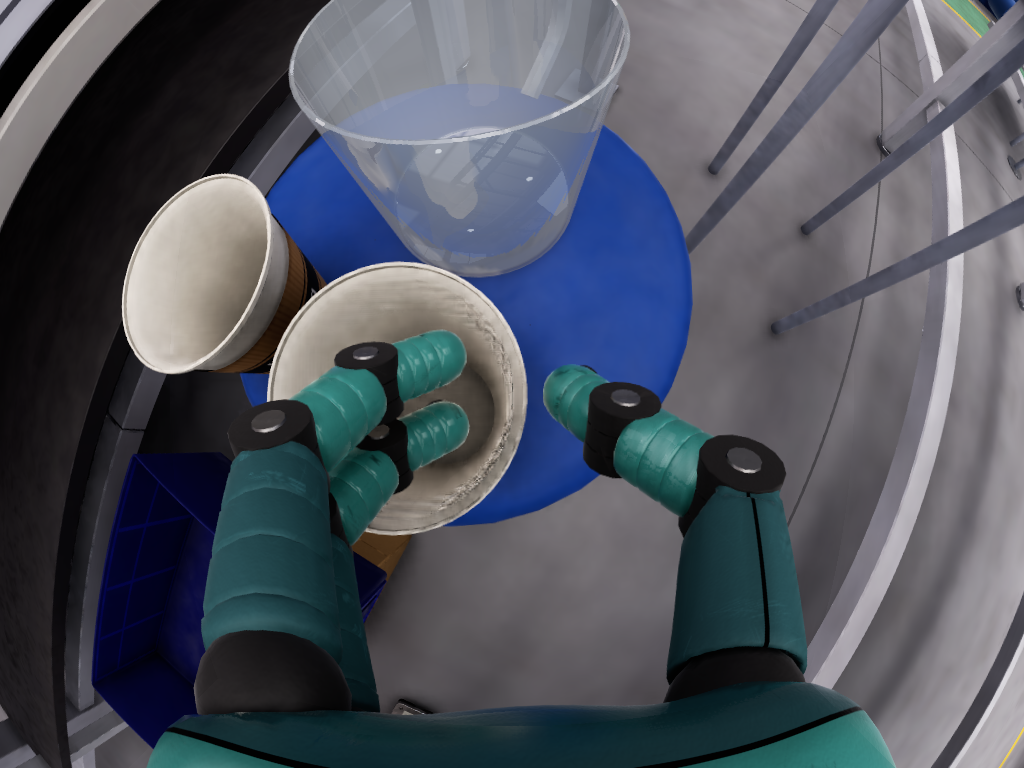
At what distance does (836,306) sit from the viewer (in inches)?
23.44

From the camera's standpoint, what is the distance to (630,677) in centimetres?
73.7

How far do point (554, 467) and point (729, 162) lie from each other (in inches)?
38.73

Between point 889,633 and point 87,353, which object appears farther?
point 889,633

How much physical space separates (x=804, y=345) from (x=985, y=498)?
952 mm

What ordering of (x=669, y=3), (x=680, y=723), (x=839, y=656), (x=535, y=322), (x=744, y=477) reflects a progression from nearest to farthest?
(x=680, y=723), (x=744, y=477), (x=535, y=322), (x=839, y=656), (x=669, y=3)

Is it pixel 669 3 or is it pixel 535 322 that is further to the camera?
pixel 669 3

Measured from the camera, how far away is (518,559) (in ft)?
2.54

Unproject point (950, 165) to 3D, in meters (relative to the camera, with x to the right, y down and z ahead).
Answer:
(1.026, -0.511, 0.549)

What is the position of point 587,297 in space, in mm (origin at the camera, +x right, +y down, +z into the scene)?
(45, -51, 252)

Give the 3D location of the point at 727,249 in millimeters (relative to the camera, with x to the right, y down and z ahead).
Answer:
(468, -292, 836)

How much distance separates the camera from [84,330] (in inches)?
12.72

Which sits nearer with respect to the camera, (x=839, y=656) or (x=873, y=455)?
(x=839, y=656)

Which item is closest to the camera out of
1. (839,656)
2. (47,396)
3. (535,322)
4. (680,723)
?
(680,723)

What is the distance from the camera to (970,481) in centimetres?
75.4

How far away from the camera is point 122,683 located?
0.34m

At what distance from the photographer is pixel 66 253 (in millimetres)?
338

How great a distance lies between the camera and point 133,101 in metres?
0.36

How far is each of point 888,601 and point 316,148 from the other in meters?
1.42

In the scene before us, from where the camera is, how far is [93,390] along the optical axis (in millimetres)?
315

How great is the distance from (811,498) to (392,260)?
94.7cm

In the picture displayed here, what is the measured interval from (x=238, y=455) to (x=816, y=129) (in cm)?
143.0

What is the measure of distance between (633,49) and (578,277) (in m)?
1.11
